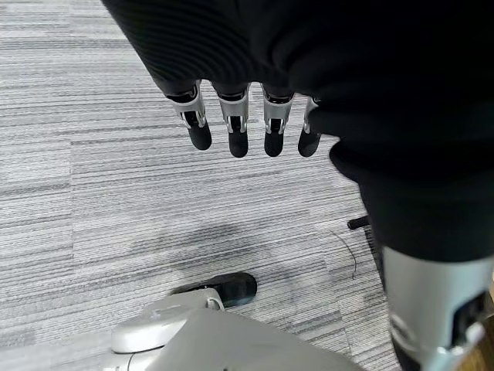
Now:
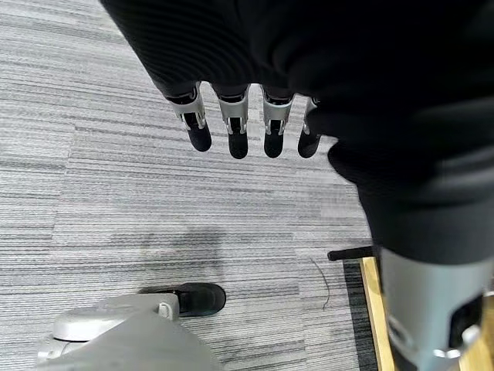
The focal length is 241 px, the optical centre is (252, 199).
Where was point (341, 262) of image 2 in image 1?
[362, 229]
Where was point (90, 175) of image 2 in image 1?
[97, 188]
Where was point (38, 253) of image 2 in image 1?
[63, 274]
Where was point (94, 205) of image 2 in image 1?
[108, 217]
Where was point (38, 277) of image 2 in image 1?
[68, 298]
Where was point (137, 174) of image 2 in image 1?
[143, 178]
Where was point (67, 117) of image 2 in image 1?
[60, 133]
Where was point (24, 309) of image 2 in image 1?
[61, 331]
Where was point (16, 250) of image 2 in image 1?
[41, 276]
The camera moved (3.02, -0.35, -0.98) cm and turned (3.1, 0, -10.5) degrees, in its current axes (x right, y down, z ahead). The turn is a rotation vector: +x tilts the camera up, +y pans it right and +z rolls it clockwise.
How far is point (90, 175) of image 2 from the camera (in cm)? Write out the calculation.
Same point in image 1: (97, 188)
Lens distortion: small
With the camera's turn undone = (97, 188) rotated by (-3.1, 0, 10.5) degrees = (101, 173)
Shift in x = 101 - 90 = 11 px
Pixels from centre = 101 - 252 = -151 px
Depth = (focal length * move right - pixels from centre * move ahead) / shift = (241 * 3.02 - (-151) * (-0.98)) / 11 = (727.82 - 147.98) / 11 = 579.84 / 11 = 52.7 cm
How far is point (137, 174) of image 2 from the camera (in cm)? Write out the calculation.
Same point in image 1: (143, 178)
Lens distortion: small
With the camera's turn undone = (143, 178) rotated by (-3.1, 0, 10.5) degrees = (148, 172)
Shift in x = 148 - 137 = 11 px
Pixels from centre = 148 - 252 = -104 px
Depth = (focal length * move right - pixels from centre * move ahead) / shift = (241 * 3.02 - (-104) * (-0.98)) / 11 = (727.82 - 101.92) / 11 = 625.9 / 11 = 56.9 cm
